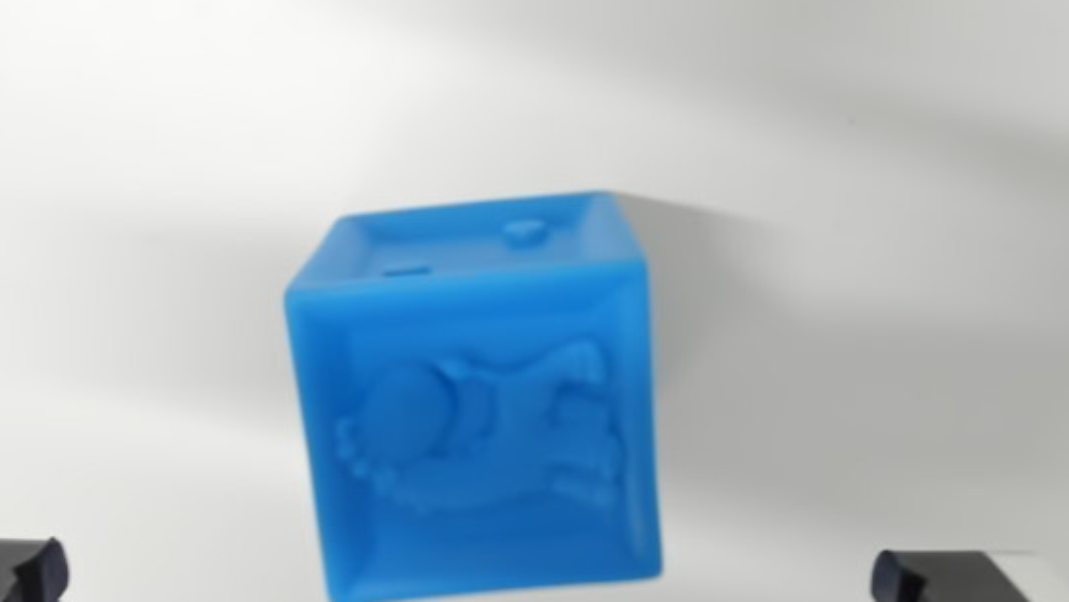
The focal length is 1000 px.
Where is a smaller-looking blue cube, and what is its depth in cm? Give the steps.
Location: (471, 338)
Endpoints: (304, 413), (650, 382)
Apparent size = √((650 - 304)² + (413 - 382)²) = 347 px
True size ≈ 5.1 cm
Distance = focal length · true size / apparent size = 1000 · 5.1 / 347 = 14.7 cm
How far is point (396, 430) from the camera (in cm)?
14.9
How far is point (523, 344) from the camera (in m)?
0.147
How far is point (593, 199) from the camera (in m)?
0.187
